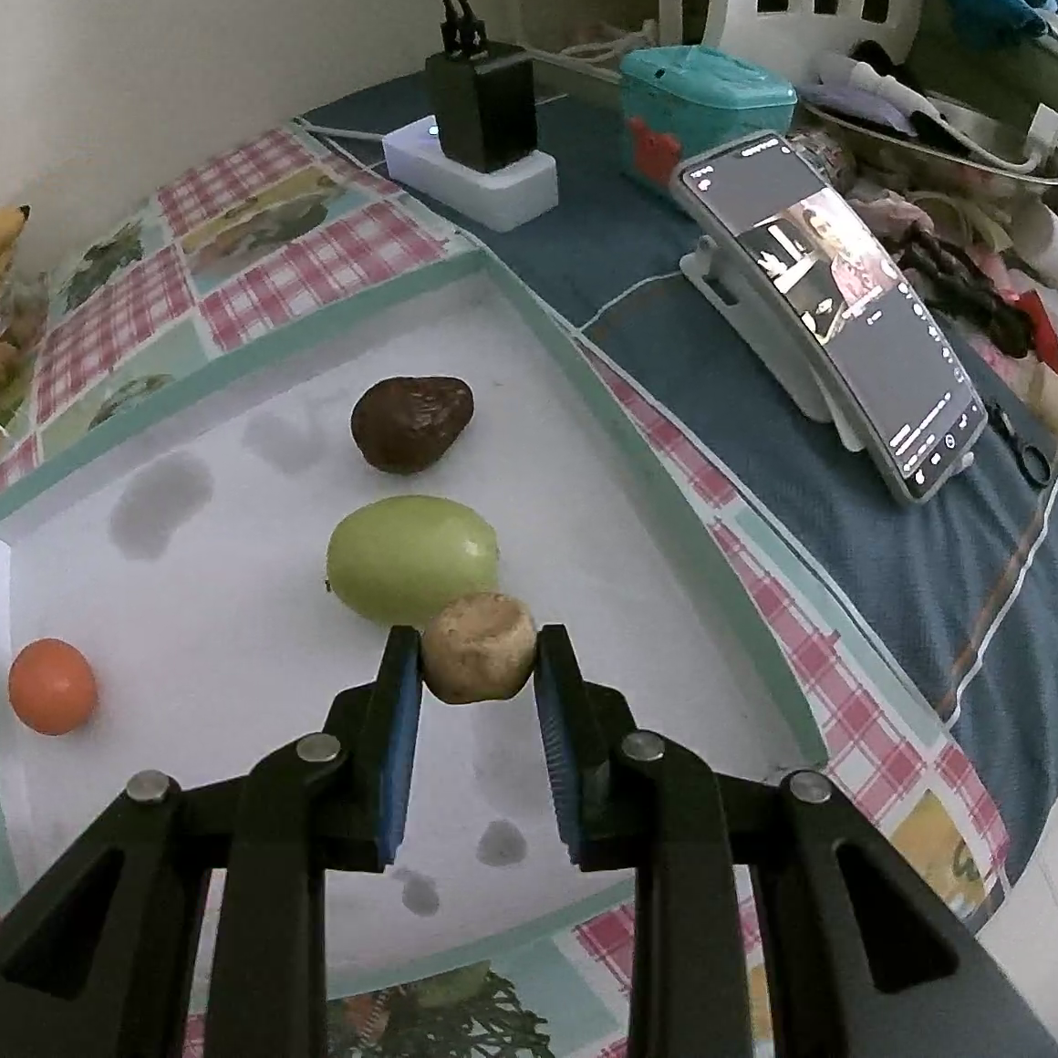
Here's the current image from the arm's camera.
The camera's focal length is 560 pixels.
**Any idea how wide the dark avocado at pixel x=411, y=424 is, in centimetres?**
4.2

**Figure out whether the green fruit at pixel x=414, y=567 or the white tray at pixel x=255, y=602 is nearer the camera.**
green fruit

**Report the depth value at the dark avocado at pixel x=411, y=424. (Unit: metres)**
0.189

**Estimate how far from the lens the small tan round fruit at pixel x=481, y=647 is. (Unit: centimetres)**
11.0

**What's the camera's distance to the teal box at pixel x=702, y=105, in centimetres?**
20.4

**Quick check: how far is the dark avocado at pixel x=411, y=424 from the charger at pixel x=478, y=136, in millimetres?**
168

